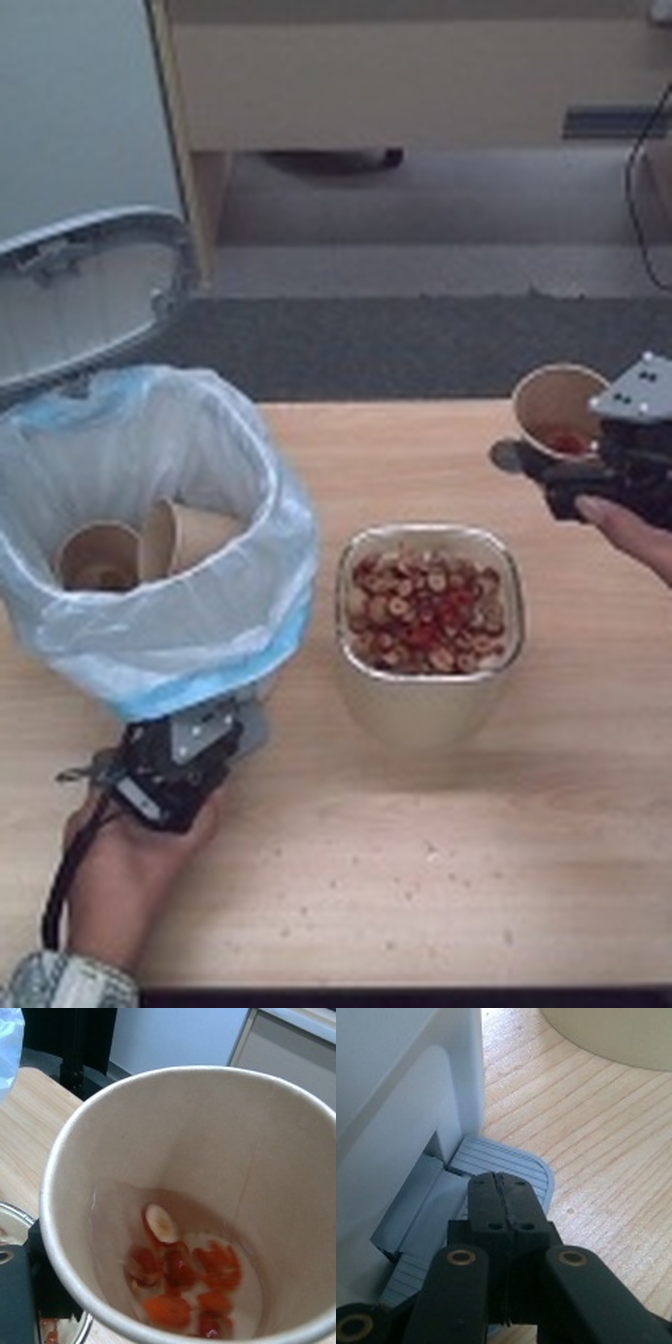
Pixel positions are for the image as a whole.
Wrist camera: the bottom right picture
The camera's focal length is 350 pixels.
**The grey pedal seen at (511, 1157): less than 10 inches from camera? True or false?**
True

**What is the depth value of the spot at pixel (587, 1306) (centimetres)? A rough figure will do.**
6 centimetres

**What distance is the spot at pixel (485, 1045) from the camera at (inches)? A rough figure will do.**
7 inches

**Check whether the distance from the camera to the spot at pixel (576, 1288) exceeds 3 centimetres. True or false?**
True

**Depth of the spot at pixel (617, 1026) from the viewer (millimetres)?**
154 millimetres

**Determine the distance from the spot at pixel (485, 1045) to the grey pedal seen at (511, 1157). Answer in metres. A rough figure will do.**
0.08 metres

